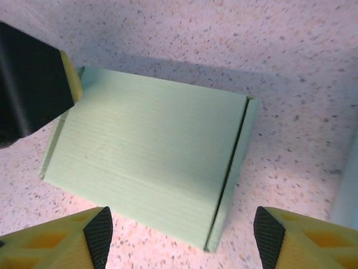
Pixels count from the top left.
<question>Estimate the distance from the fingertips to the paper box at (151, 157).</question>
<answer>Roughly 6.8 cm.</answer>
